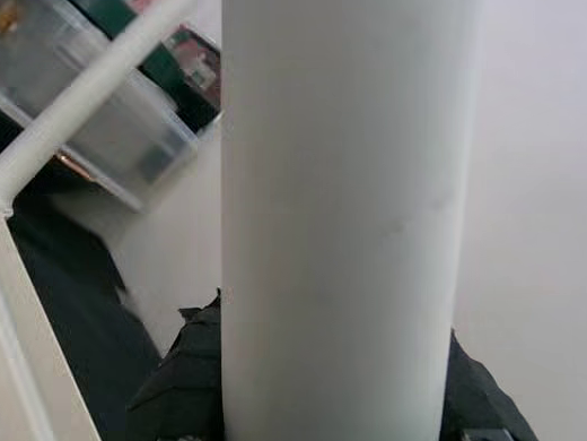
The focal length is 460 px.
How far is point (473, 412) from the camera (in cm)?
6.1
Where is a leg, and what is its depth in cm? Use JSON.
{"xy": [344, 257], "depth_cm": 5.4}
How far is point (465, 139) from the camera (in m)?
0.058
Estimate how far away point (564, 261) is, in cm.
48.2
